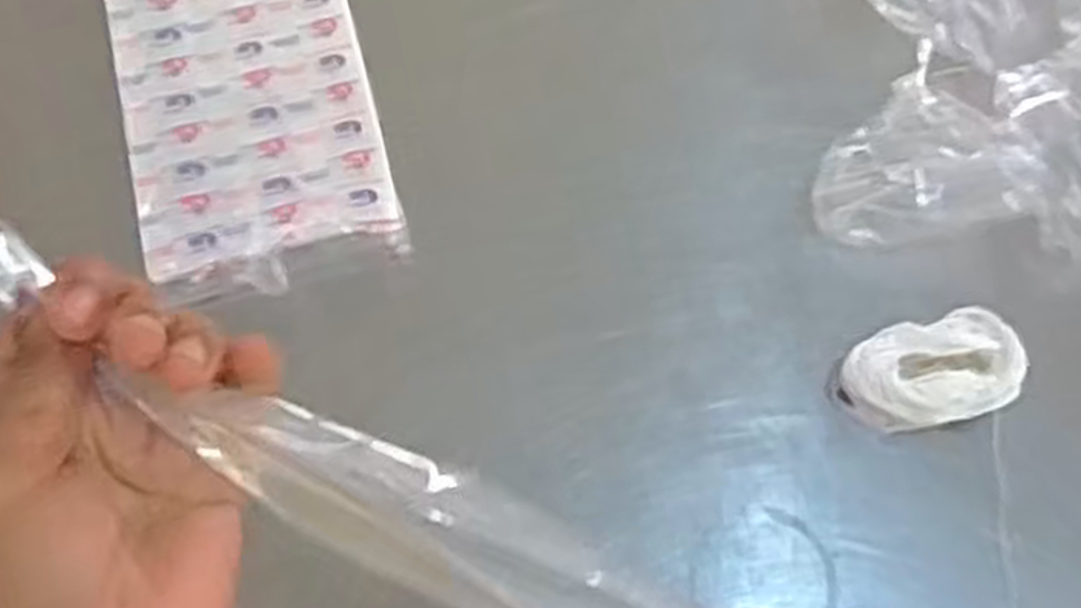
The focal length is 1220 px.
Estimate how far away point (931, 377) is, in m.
0.637
